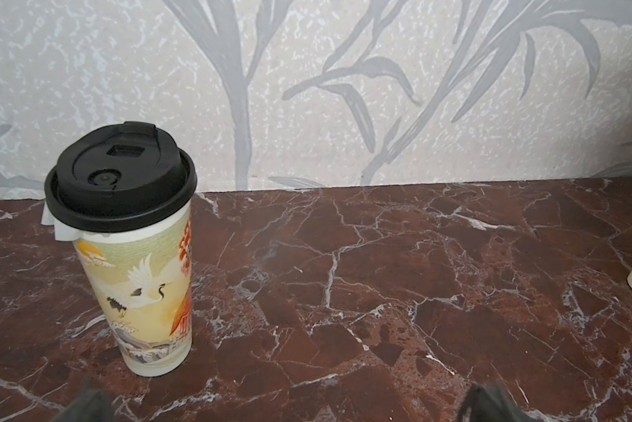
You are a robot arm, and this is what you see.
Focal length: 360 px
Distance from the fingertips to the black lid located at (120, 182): 6.4 inches.
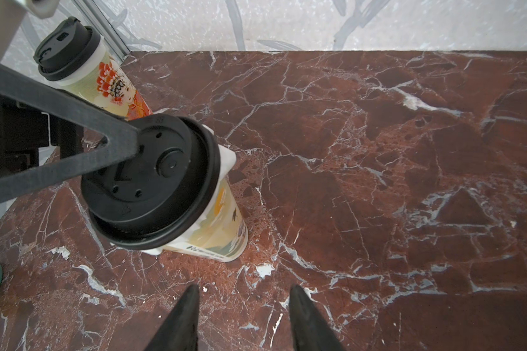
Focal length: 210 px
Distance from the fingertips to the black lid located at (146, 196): 2.8 inches.
